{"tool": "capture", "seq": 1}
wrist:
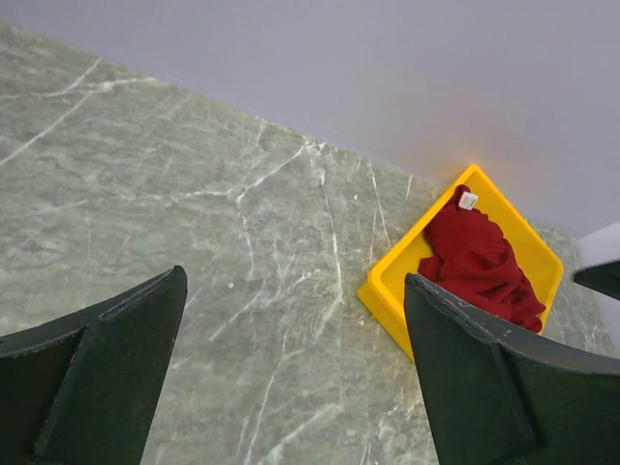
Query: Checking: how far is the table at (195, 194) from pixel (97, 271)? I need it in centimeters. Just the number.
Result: 14.3
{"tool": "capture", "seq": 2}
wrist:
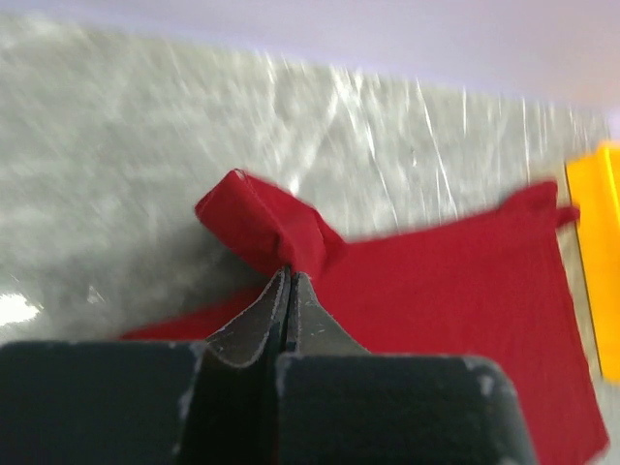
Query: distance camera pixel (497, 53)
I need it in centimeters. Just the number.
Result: 42.1
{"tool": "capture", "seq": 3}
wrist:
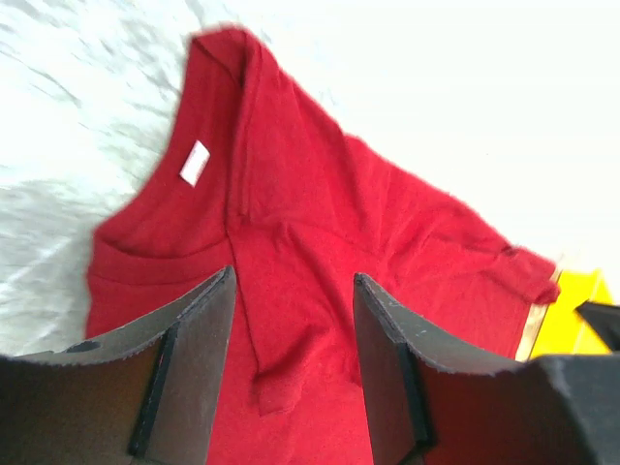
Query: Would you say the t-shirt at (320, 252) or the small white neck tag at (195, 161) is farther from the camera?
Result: t-shirt
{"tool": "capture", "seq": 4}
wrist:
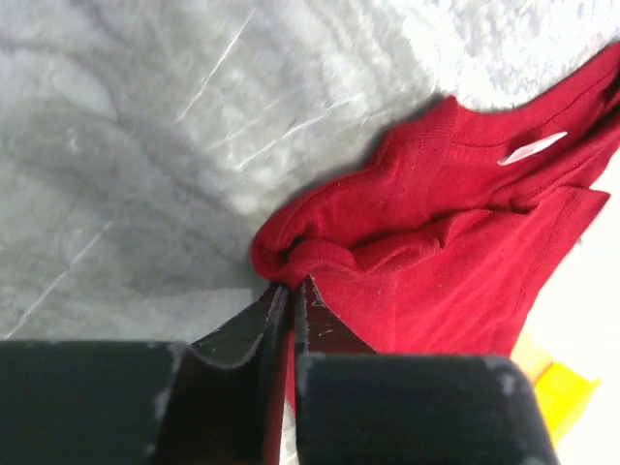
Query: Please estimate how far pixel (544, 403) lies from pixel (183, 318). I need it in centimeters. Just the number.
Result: 64.5
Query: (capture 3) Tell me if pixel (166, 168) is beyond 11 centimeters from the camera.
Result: yes
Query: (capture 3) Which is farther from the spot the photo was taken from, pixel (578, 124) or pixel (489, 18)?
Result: pixel (578, 124)
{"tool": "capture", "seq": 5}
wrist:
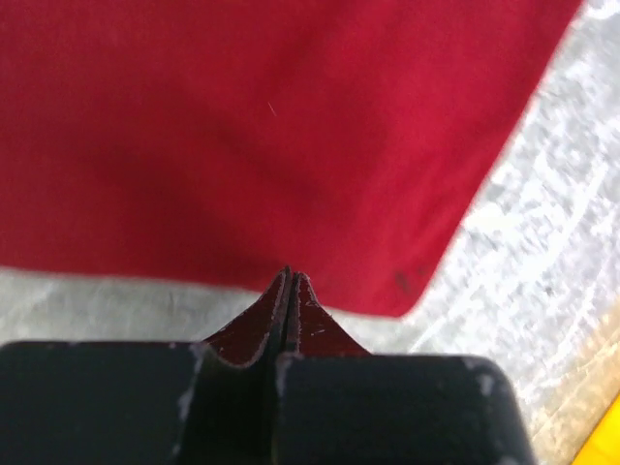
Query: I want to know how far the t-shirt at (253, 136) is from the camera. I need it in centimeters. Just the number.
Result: 15.8
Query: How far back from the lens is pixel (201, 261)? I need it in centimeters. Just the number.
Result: 16.9
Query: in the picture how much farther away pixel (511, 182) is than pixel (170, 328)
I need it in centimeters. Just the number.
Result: 9.0
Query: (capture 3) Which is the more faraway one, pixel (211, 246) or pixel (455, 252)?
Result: pixel (455, 252)
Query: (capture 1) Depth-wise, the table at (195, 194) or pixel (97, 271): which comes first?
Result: pixel (97, 271)
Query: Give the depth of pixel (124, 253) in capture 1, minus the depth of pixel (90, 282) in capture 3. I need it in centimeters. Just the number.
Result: 16.0
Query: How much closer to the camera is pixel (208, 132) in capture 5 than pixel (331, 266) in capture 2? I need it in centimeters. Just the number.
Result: 17.2
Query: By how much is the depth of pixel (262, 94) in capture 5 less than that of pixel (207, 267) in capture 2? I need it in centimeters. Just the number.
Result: 11.8
